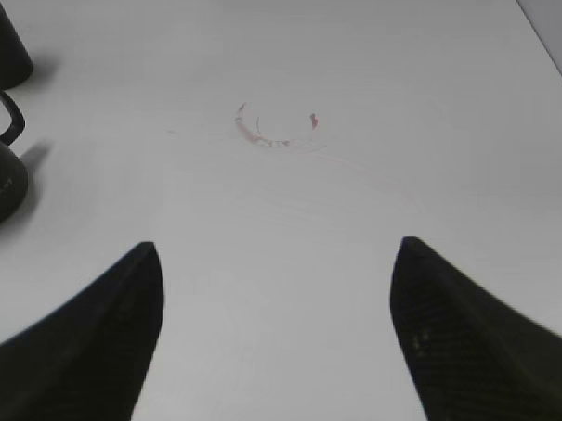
(1) Distance of the mug located at (x=6, y=174) from the gripper fingertips in metres?
Solution: Approximately 0.338 m.
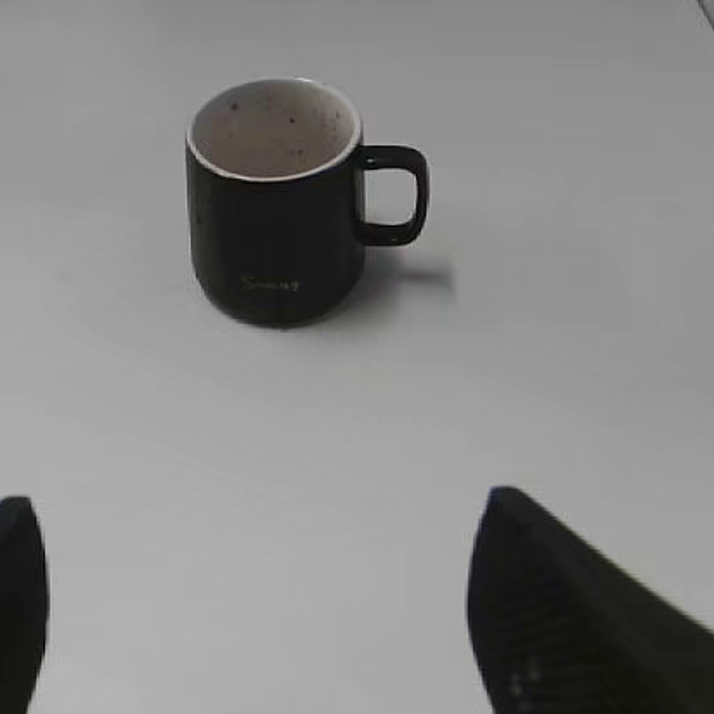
(2) Distance of the mug from the gripper fingertips in metres?
Solution: Approximately 0.345 m.
